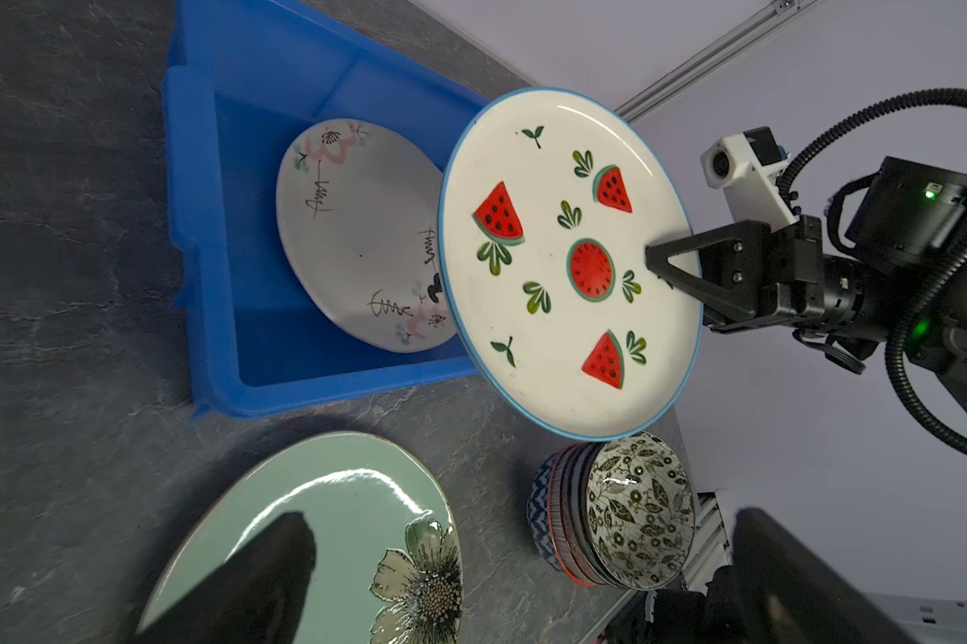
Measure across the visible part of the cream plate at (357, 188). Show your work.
Actual size ≈ 18.5 cm
Edges: (352, 120), (373, 345)
Size in the image = √((373 - 352)² + (345 - 120)²) = 226 px
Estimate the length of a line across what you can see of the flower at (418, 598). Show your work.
Actual size ≈ 6.0 cm
Edges: (380, 598), (461, 598)
Size in the image = 461 - 380 = 81 px
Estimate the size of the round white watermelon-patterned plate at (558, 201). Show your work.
Actual size ≈ 20.0 cm
Edges: (544, 89), (591, 439)
Size in the image = √((591 - 544)² + (439 - 89)²) = 353 px
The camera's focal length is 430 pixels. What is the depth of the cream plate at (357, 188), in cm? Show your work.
Distance from the camera = focal length × actual size / size in the image = 430 × 18.5 / 226 = 35.2 cm
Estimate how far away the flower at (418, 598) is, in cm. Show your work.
Distance from the camera = focal length × actual size / size in the image = 430 × 6.0 / 81 = 31.9 cm
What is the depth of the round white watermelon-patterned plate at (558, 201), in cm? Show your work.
Distance from the camera = focal length × actual size / size in the image = 430 × 20.0 / 353 = 24.4 cm
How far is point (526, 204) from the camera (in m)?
0.253
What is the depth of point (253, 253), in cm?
29.8
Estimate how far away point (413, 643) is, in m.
0.302
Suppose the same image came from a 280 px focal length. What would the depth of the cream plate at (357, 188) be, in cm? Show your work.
Distance from the camera = focal length × actual size / size in the image = 280 × 18.5 / 226 = 22.9 cm
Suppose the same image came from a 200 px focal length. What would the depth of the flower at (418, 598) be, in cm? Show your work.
Distance from the camera = focal length × actual size / size in the image = 200 × 6.0 / 81 = 14.8 cm
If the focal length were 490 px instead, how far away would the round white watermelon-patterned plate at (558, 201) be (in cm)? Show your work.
Distance from the camera = focal length × actual size / size in the image = 490 × 20.0 / 353 = 27.8 cm
